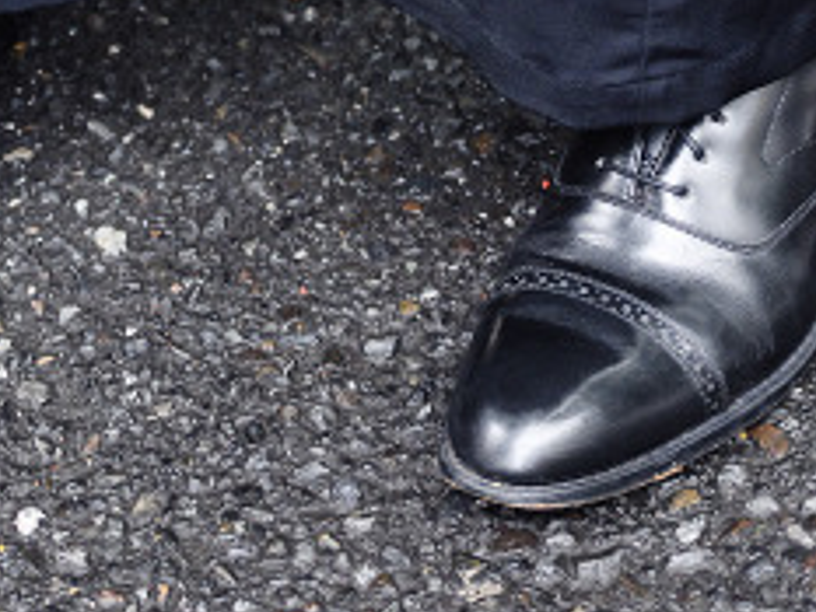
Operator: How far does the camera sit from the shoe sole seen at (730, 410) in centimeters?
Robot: 146 centimetres
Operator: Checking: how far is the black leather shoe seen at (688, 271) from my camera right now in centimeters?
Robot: 147 centimetres
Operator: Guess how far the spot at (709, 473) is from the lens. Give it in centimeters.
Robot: 147 centimetres
